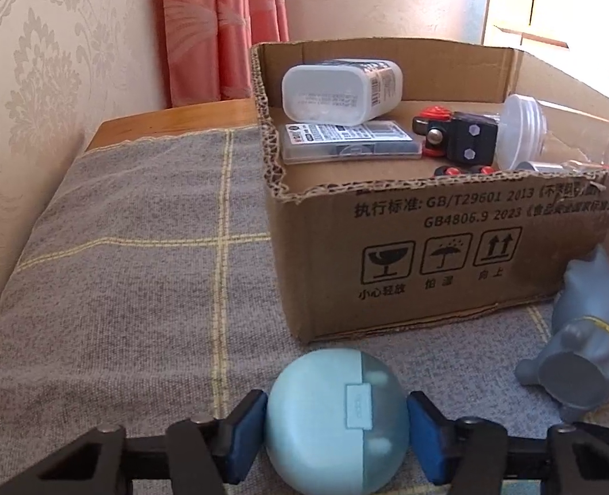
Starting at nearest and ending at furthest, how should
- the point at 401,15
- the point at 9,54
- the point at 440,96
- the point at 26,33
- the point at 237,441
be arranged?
the point at 237,441 < the point at 9,54 < the point at 26,33 < the point at 440,96 < the point at 401,15

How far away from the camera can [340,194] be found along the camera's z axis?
0.134 m

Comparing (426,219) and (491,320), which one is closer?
(426,219)

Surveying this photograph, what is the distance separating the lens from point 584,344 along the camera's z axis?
0.134m

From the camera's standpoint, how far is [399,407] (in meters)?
0.126

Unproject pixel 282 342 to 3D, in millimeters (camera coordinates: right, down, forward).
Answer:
(-10, 41, 184)

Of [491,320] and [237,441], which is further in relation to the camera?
[491,320]

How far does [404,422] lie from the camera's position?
12.4 cm

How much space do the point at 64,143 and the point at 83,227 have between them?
0.513ft

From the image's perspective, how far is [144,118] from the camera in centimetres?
39.6

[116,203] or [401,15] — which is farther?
[401,15]

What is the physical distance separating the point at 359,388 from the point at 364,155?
17.0 centimetres

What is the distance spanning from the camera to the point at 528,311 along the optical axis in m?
0.192

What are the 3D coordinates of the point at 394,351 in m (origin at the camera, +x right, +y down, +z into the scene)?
(0.039, 0.045, 0.178)

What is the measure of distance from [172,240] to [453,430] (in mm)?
186

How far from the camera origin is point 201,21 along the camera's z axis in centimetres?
69.9

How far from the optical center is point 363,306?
171 mm

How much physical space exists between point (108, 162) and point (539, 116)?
1.017 feet

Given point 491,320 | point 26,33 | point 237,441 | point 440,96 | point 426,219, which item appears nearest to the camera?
point 237,441

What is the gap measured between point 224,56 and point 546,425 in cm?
80.7

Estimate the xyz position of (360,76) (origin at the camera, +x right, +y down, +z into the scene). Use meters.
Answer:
(0.034, -0.111, 0.259)

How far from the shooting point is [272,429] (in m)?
0.124

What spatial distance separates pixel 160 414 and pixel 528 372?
0.501ft
